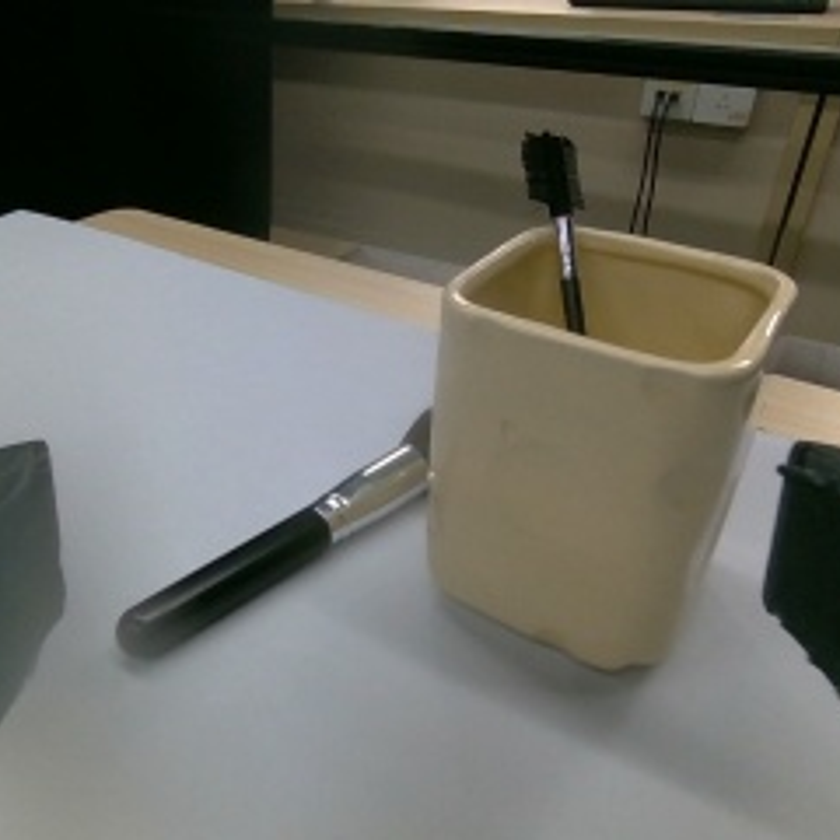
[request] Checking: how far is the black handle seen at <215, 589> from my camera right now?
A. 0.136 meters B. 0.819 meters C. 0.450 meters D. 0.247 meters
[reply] D
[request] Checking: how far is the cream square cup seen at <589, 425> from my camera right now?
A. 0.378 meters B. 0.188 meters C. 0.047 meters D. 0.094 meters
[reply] B
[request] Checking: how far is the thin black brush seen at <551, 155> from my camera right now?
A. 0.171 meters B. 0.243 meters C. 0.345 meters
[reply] B
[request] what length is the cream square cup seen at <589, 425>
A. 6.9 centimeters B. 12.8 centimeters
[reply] B
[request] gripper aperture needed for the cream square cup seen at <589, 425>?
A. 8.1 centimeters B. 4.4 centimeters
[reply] A
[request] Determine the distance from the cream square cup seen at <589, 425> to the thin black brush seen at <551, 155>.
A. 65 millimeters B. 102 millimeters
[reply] B
